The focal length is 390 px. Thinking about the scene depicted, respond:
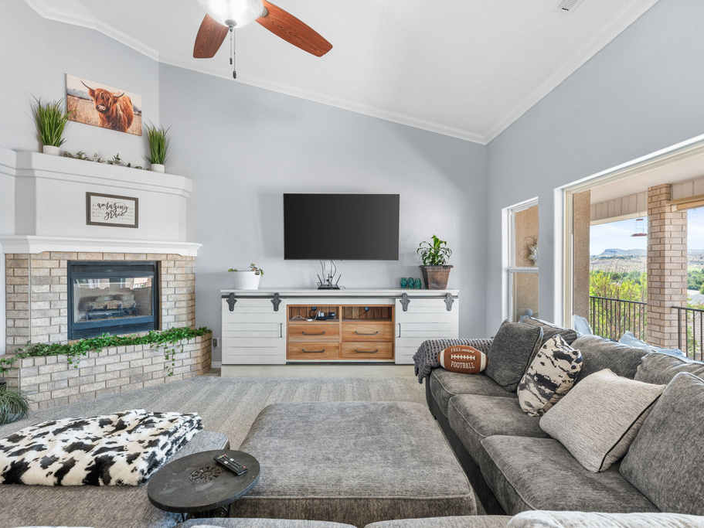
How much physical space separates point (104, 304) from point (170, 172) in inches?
66.4

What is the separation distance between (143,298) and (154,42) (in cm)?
282

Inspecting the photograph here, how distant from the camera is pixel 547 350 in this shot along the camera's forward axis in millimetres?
2100

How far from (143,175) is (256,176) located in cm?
121

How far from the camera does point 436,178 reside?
4.77 metres

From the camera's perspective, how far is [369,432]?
185cm

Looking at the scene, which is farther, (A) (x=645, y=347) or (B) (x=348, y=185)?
(B) (x=348, y=185)

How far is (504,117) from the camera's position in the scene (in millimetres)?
4103

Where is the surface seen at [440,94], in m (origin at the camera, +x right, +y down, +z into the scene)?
(0.90, -1.72, 3.92)

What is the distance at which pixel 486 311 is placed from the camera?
15.8ft

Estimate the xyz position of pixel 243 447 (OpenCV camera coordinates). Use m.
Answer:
(-0.48, 0.81, 1.71)

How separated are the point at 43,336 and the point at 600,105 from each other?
16.2 feet

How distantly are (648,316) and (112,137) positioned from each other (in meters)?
5.06

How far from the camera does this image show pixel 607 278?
110 inches

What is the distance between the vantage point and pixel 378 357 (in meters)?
4.29

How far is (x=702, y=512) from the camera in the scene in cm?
104

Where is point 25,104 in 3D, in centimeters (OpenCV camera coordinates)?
(-299, -146, 354)

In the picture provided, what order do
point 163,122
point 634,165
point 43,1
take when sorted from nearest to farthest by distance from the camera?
point 634,165 < point 43,1 < point 163,122

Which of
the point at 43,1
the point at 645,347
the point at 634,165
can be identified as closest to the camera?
the point at 645,347

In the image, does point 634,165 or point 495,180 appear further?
point 495,180

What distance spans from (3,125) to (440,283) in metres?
4.44

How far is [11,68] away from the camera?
341 centimetres

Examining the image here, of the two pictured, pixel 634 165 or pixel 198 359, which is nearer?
pixel 634 165
